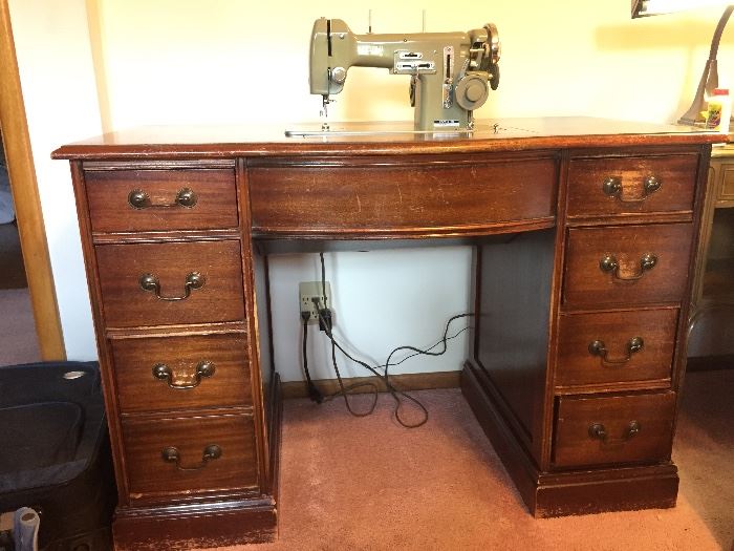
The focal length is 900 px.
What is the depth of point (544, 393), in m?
1.708
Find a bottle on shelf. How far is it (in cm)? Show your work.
Pixel: (719, 110)
Edges: (717, 129), (721, 88)
Span in the image = sqrt((721 - 717)**2 + (129 - 88)**2) = 41 px
Physical span ~ 8.6 cm
Distance = focal length * physical span / span in the image = 900 * 8.6 / 41 = 188.8 cm
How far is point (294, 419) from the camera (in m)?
2.109
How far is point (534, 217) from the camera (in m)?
1.596
